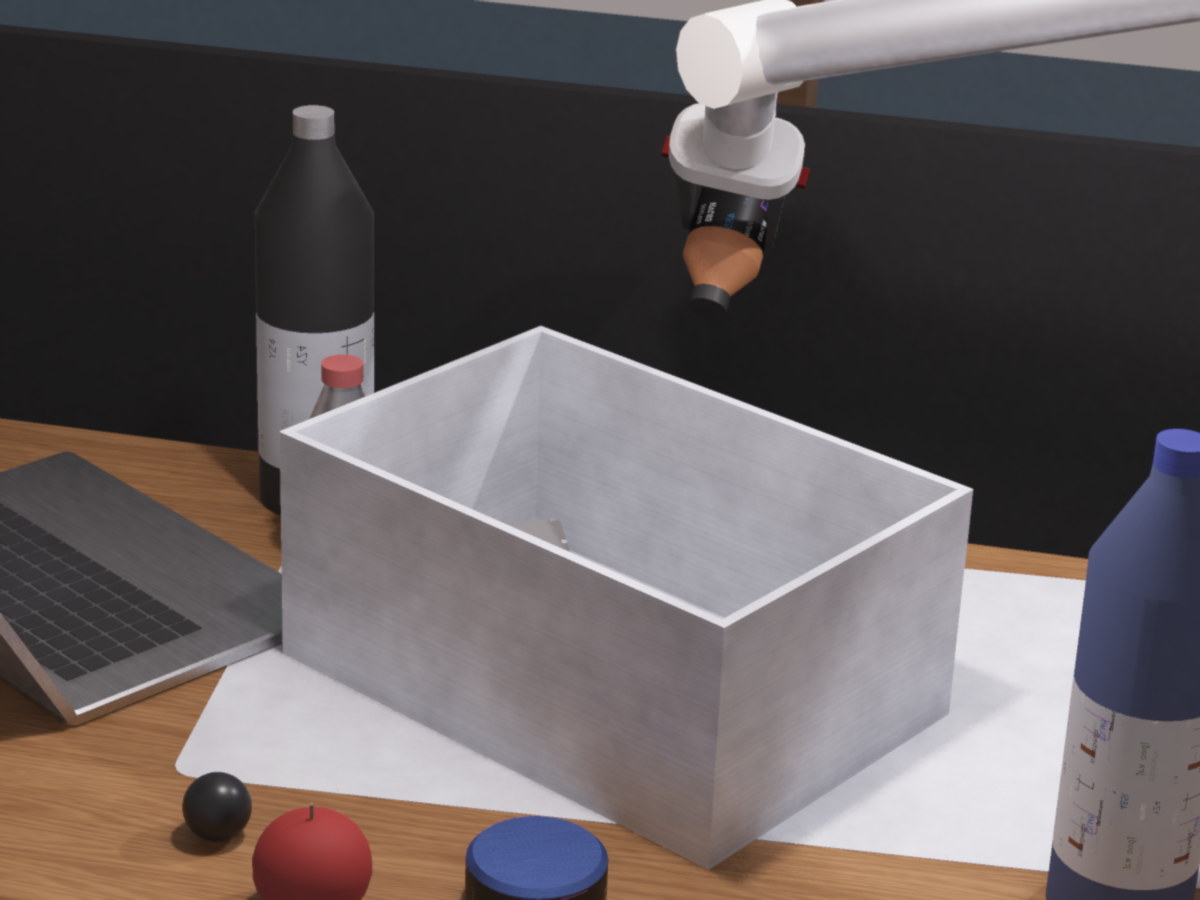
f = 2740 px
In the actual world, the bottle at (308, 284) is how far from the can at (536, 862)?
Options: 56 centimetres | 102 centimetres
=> 56 centimetres
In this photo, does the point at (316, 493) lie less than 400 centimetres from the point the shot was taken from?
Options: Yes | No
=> Yes
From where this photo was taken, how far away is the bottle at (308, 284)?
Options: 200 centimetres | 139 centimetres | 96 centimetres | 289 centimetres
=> 200 centimetres
